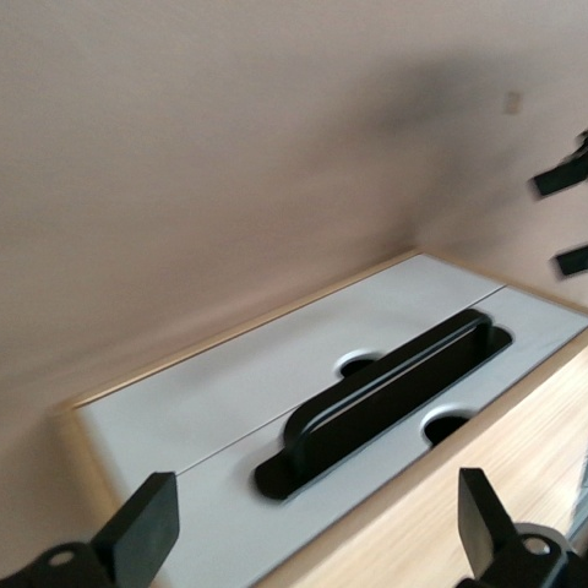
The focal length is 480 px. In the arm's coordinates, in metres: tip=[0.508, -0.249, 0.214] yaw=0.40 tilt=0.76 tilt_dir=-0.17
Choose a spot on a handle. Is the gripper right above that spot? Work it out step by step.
Handle: at (335, 423)
Where the gripper would land: (130, 279)
Offset right in the picture: about 0.059 m
Offset up in the picture: about -0.058 m
Picture right, in the arm's axes = (cos(yaw), sin(yaw)) = (cos(0.40), sin(0.40)) = (0.921, 0.389)
Picture up, in the arm's axes = (-sin(yaw), cos(yaw)) = (-0.389, 0.921)
Move = offset right * picture right + offset up * picture up = 0.059 * (0.921, 0.389) + (-0.058) * (-0.389, 0.921) = (0.077, -0.030) m
New position = tip + move = (0.508, -0.249) + (0.077, -0.030) = (0.585, -0.279) m
Length of the move = sqrt(0.077^2 + (-0.030)^2) = 0.083 m
Lined up (within 0.02 m)? 0.083 >= 0.02, so no
